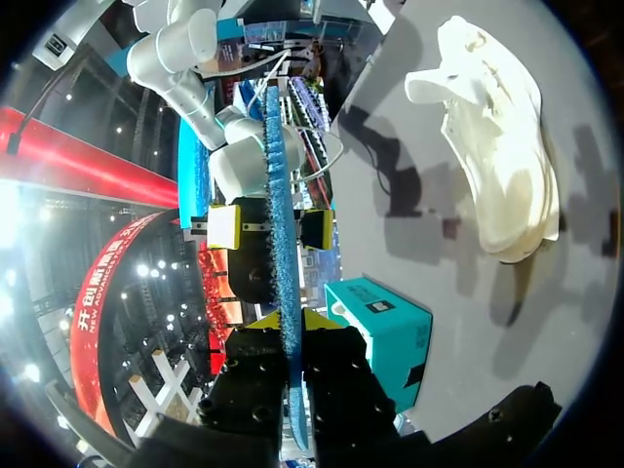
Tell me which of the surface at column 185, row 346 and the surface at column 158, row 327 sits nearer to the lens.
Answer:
The surface at column 158, row 327.
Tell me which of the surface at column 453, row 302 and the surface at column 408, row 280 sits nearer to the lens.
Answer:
The surface at column 453, row 302.
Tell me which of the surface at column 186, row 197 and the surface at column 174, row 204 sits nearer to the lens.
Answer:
The surface at column 186, row 197.
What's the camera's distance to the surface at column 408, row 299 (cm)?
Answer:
Approx. 42 cm.
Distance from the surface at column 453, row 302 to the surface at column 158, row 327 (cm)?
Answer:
Approx. 585 cm.
